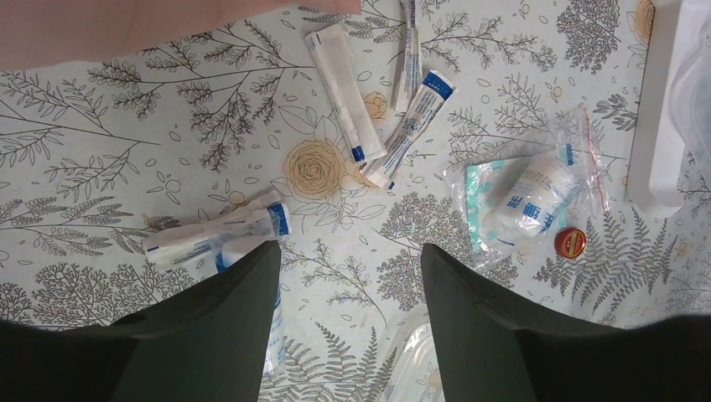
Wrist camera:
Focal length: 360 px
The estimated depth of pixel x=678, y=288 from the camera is 35.0 cm.
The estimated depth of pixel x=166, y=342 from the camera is 6.1 cm.
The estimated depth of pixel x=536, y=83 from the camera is 26.2 cm.
